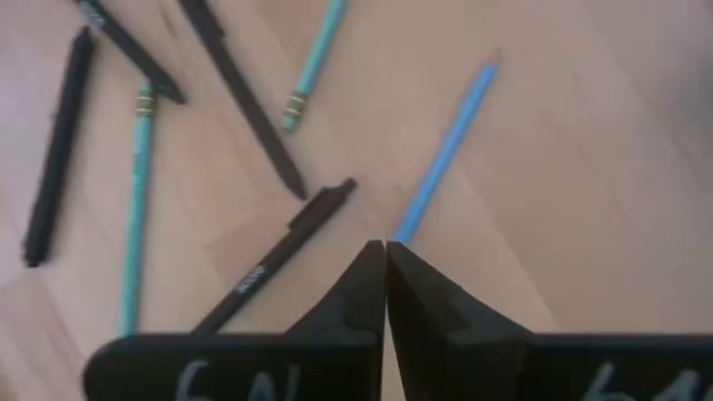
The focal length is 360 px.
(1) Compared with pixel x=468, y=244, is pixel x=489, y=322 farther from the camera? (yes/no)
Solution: no
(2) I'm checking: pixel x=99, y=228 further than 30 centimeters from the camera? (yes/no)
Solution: no
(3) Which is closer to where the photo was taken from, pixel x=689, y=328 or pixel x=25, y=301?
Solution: pixel x=689, y=328
